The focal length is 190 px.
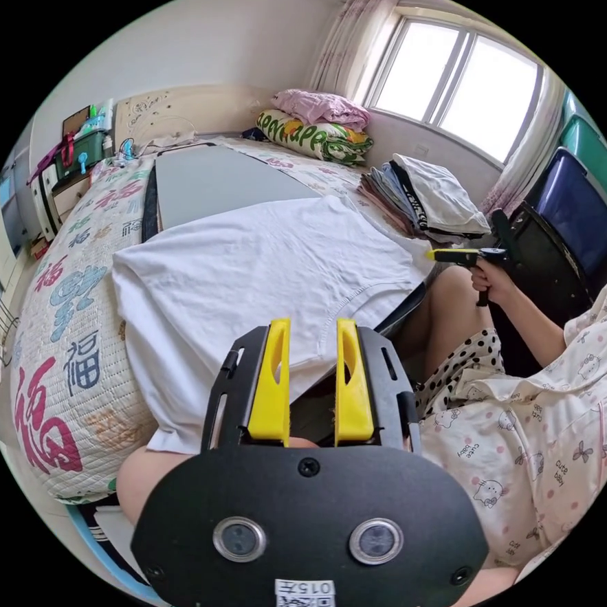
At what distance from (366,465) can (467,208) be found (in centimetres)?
131.7

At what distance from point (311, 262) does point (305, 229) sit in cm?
17.2

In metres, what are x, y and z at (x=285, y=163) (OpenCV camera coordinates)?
(-0.158, -1.146, 1.357)

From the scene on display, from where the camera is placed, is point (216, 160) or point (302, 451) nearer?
point (302, 451)

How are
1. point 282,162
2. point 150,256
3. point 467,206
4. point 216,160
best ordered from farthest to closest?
point 282,162 → point 216,160 → point 467,206 → point 150,256

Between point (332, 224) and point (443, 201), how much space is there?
0.708 m

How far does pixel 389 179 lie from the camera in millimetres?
1050

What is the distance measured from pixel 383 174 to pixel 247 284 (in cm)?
124.9

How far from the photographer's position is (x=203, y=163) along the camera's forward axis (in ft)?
3.482

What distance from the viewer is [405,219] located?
0.962 metres

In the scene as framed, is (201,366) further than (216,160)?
No

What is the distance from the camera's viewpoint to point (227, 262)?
1.527 feet

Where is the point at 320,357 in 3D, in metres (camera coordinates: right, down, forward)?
(0.033, 0.102, 0.359)

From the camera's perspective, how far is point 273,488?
39 mm

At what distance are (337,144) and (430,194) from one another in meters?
1.640

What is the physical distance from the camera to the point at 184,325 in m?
0.336

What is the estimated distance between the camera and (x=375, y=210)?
1.037 meters

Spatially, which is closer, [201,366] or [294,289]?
[201,366]

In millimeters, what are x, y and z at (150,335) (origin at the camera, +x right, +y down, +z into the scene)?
(-297, 57, 304)

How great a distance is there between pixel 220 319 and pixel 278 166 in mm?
1398

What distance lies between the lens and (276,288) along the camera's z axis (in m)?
0.445

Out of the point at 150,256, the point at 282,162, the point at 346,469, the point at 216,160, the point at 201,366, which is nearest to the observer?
the point at 346,469

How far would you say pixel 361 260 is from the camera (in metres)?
0.593
